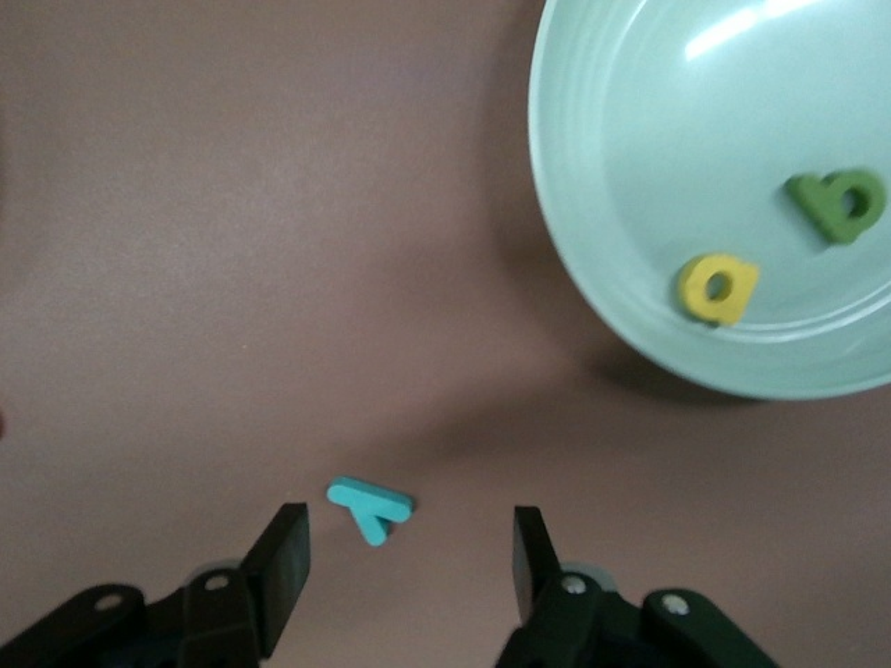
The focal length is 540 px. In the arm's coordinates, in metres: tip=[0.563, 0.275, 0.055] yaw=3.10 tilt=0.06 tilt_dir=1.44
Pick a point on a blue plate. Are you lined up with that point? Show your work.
Blue plate: pixel (675, 110)
Going straight down, the gripper lands at: (422, 455)
Error right in the image ≈ 0.094 m
Error up in the image ≈ 0.133 m
Image right, in the arm's axes = (cos(yaw), sin(yaw)) = (cos(3.10), sin(3.10)) = (-0.999, 0.042)
Image up, in the arm's axes = (-sin(yaw), cos(yaw)) = (-0.042, -0.999)
Move = error right × image right + error up × image up = 0.094 × (-0.999, 0.042) + 0.133 × (-0.042, -0.999) = (-0.099, -0.129) m
Goal = tip + move = (0.563, 0.275) + (-0.099, -0.129) = (0.464, 0.146) m
Distance to move = √((-0.099)² + (-0.129)²) = 0.163 m
Lined up (within 0.02 m)? 0.163 ≥ 0.02, so no
